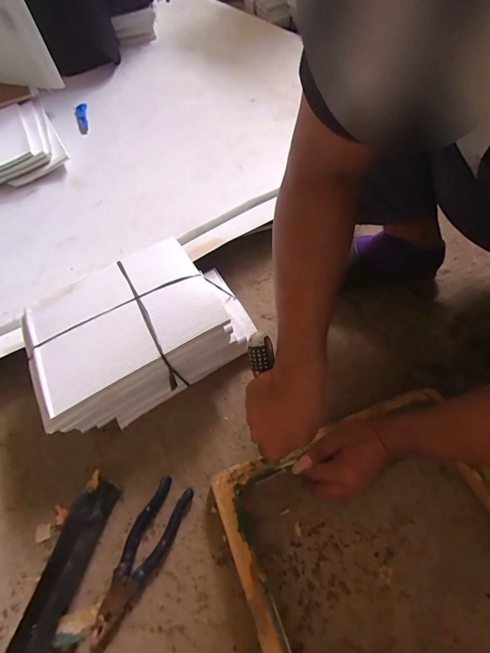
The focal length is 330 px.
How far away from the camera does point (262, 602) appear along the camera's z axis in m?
0.38

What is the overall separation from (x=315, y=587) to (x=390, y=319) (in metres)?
0.42

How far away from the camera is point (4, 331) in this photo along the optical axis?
57.5 cm

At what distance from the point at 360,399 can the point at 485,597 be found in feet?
0.86

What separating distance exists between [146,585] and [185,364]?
0.29 metres

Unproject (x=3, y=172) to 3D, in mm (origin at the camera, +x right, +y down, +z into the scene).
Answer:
(-522, -333, 716)

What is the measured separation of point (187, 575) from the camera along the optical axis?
430 mm

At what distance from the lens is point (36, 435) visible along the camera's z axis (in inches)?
21.44

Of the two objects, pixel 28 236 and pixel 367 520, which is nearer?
pixel 367 520

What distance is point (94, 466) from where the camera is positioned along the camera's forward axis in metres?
0.50

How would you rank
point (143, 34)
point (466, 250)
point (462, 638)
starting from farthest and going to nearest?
point (143, 34) > point (466, 250) > point (462, 638)

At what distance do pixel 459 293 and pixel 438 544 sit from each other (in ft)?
1.33

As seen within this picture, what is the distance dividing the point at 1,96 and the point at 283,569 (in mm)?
1335

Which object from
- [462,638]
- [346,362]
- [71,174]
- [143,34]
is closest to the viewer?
[462,638]

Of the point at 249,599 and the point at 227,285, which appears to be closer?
the point at 249,599

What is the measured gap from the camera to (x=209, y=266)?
2.104 feet

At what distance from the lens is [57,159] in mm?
753

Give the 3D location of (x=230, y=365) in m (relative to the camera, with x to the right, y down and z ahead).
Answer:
(-0.025, 0.067, 0.576)

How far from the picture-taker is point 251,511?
45.5 cm

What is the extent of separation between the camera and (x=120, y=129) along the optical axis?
2.766ft

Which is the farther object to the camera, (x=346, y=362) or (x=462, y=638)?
(x=346, y=362)

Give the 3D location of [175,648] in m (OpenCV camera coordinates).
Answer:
(-0.082, 0.382, 0.392)

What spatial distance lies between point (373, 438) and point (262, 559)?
21.1 centimetres
